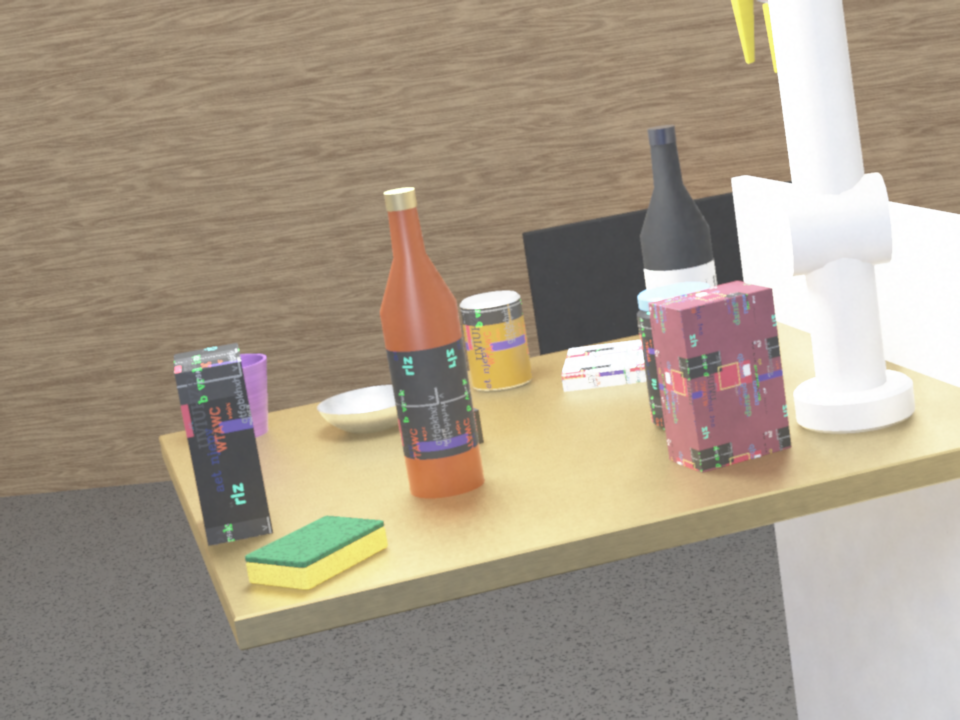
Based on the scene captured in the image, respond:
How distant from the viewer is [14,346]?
564.8cm

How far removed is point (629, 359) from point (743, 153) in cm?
306.1

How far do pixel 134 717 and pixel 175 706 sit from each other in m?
0.088

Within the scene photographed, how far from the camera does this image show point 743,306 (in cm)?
170.3

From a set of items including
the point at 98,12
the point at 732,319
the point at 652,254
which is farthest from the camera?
the point at 98,12

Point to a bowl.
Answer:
(361, 401)

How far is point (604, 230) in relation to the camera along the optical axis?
448.2 cm

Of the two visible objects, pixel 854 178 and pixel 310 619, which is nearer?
pixel 310 619

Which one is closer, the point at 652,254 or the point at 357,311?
the point at 652,254

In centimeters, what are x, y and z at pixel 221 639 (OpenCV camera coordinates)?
(-60.2, 65.1, 417.9)

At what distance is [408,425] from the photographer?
69.28 inches

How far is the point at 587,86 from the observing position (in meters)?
5.119

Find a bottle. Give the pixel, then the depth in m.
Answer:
(427, 364), 1.735 m

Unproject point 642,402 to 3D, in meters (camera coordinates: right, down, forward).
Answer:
(0.182, 0.048, 2.006)

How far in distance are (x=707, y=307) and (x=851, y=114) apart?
0.247m

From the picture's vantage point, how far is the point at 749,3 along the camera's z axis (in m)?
2.243

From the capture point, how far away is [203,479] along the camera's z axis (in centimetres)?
171.3

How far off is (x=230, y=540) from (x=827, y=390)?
1.995 feet

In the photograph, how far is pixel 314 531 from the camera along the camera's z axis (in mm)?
1630
